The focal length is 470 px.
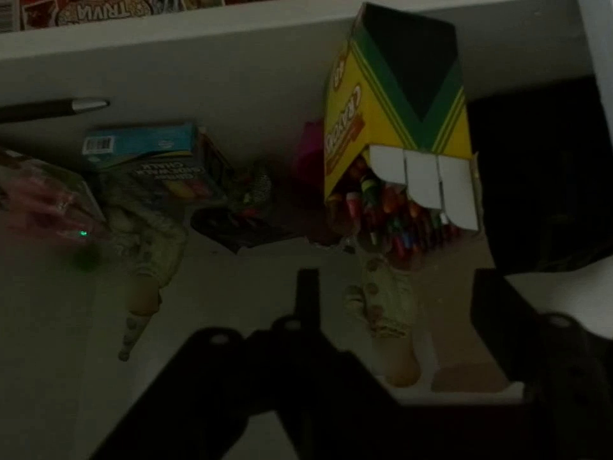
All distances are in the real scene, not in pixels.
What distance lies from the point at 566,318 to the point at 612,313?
0.527 m

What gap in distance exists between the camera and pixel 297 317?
0.125 metres

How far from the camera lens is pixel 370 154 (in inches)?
8.68

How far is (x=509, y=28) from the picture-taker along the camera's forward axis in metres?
0.260

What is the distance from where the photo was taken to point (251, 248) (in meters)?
0.641

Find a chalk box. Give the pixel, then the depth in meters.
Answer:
[158, 160], 0.348 meters

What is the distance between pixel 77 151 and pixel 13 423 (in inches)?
13.44

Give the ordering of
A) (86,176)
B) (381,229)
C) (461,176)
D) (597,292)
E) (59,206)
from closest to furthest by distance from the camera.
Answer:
(461,176), (381,229), (59,206), (86,176), (597,292)

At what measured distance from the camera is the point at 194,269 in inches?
25.69

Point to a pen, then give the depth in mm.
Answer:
(24, 111), 330 mm

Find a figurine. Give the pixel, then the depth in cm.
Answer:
[381,300], 37.3 cm

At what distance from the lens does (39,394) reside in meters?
0.562

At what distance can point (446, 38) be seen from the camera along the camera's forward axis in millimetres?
254

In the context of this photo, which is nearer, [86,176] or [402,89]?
[402,89]

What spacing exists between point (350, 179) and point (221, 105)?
0.127 metres

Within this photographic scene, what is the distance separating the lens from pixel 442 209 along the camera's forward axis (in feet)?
0.730

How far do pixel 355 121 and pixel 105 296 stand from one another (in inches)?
21.43

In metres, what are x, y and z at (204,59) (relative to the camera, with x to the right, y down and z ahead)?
(-0.062, -0.104, 0.287)

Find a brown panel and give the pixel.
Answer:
[458, 319]

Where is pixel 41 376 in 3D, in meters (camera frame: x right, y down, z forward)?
(-0.317, 0.176, 0.566)

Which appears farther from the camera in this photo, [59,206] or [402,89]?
[59,206]
